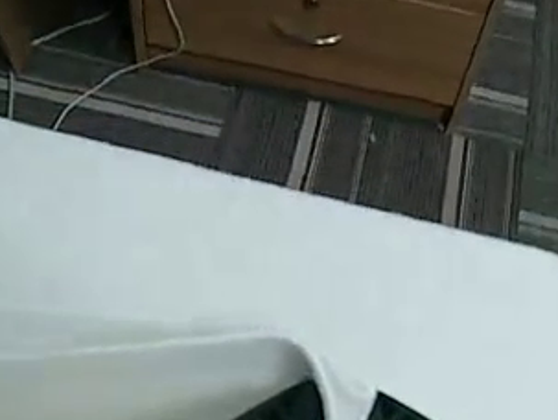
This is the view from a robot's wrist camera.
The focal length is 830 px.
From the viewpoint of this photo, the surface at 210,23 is 1402 millimeters away.
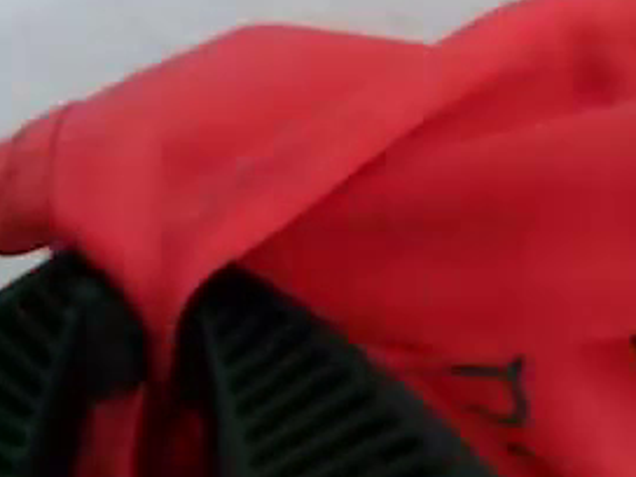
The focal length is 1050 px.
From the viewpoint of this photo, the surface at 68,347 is 113 millimeters away.
